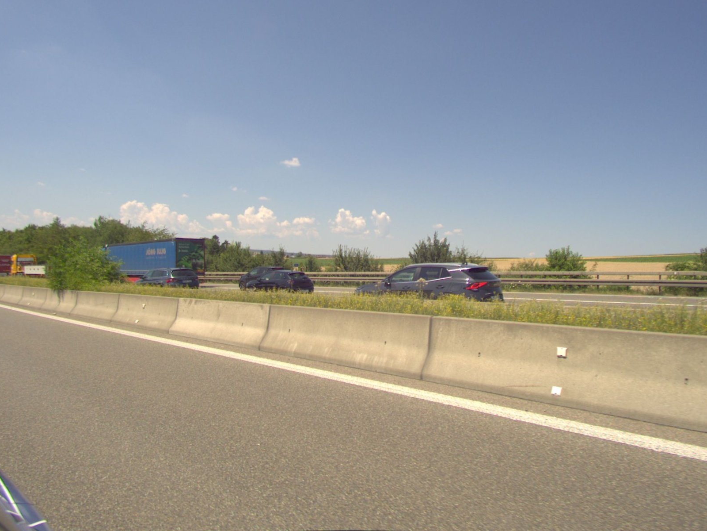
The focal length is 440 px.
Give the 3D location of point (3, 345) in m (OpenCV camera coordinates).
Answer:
(-7.12, 1.58, 8.95)

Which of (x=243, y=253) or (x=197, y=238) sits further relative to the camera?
(x=243, y=253)

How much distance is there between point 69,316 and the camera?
14.5 m

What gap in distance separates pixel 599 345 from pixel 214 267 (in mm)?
50479

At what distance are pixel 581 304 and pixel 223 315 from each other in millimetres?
6813

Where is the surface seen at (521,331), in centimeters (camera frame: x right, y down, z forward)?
(195, 74, 512)

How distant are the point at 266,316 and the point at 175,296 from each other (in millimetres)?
5679

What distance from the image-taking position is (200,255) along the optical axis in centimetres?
3608

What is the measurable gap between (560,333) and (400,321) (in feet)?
7.11

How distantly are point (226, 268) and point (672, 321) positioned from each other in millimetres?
46493

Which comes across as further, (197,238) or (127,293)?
(197,238)

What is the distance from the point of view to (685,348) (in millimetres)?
4141

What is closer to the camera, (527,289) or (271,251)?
(527,289)

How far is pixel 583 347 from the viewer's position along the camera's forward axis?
4.70 meters

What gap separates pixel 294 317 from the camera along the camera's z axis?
7.72 meters

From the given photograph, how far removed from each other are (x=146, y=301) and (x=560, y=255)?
24.1 metres

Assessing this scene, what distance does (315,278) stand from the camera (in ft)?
66.7

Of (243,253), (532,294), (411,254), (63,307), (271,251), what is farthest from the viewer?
(243,253)

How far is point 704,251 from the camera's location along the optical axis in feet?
77.4

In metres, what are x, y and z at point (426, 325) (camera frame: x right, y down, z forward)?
(1.00, 0.80, 6.01)

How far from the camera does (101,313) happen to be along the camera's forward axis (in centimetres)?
1319

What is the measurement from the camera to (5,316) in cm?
1483

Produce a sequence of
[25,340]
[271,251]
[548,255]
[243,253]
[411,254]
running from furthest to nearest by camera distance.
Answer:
[243,253]
[271,251]
[411,254]
[548,255]
[25,340]
